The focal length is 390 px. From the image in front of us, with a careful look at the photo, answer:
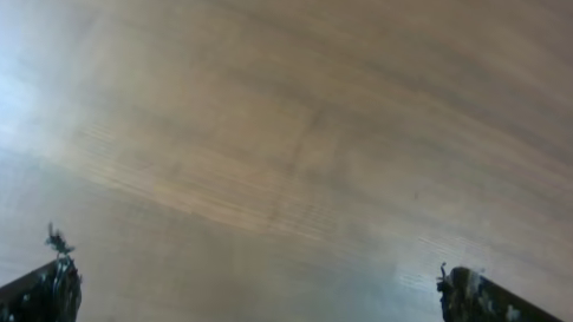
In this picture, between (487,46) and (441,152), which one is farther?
(487,46)

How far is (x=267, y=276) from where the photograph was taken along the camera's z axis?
268 mm

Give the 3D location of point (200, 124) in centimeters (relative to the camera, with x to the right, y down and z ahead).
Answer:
(-5.9, -2.5, 25.7)

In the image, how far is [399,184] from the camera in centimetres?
30.5

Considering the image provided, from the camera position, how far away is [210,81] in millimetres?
261

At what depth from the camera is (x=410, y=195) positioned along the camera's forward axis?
0.308 m

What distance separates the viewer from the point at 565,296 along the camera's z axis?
0.355 metres

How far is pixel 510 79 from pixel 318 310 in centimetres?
26.2

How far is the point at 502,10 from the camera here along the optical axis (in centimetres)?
34.9

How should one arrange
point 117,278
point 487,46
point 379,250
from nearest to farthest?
point 117,278, point 379,250, point 487,46

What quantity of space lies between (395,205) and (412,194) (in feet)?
0.061

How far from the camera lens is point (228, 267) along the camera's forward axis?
0.851ft

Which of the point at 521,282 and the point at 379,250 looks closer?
the point at 379,250

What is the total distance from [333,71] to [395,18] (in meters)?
0.074

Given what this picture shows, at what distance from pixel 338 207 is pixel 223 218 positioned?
8.5cm

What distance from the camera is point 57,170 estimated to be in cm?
22.8

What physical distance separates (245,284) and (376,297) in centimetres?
10.2

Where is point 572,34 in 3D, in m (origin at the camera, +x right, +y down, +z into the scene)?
(0.275, -0.122, 0.376)

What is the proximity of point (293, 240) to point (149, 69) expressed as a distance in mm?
154

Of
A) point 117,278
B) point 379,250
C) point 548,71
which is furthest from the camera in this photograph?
point 548,71

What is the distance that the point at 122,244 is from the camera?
239 millimetres

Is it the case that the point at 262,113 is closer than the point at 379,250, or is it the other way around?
the point at 262,113

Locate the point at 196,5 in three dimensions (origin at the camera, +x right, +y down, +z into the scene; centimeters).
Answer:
(-6.3, -10.9, 26.0)
